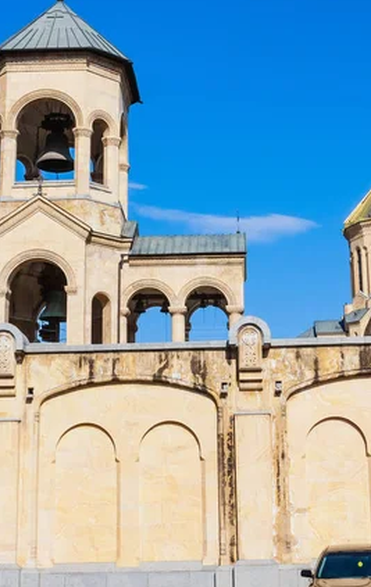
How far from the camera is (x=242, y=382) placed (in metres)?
19.6

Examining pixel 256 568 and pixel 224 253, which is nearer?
pixel 256 568

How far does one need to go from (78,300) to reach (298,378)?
947cm

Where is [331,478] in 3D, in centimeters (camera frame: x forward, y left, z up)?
(1967, -310, -392)

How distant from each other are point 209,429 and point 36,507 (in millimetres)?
4022

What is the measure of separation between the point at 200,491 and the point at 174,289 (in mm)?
10740

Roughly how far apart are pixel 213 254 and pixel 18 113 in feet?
25.2

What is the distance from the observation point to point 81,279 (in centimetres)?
2732

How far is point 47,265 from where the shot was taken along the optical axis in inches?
1168

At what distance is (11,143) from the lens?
93.8 feet

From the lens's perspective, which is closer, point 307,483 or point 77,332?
point 307,483

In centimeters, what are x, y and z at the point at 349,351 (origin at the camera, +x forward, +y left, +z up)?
(1980, -353, -125)

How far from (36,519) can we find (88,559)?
54.4 inches

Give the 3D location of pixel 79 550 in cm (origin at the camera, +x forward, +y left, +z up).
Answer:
(1973, 225, -546)

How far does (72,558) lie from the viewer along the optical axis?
64.6 feet

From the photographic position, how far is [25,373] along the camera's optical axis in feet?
65.8

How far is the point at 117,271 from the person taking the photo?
1136 inches

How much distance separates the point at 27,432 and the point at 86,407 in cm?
138

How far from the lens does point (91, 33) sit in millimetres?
30422

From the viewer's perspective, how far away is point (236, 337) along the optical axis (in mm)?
19634
